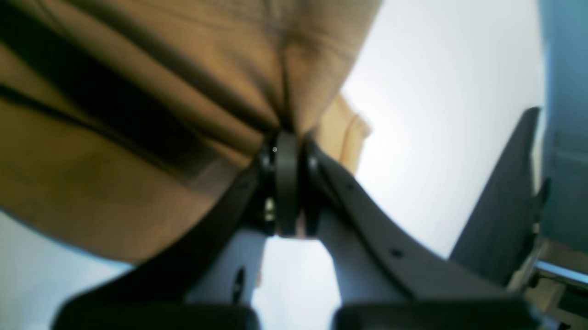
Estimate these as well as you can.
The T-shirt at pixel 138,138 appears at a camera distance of 12.6 centimeters.
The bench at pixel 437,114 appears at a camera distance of 30.1 centimeters.
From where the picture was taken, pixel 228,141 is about 14.7 centimeters away.
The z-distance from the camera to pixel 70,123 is 11.3 centimeters.
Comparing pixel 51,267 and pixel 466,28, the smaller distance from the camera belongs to pixel 51,267.
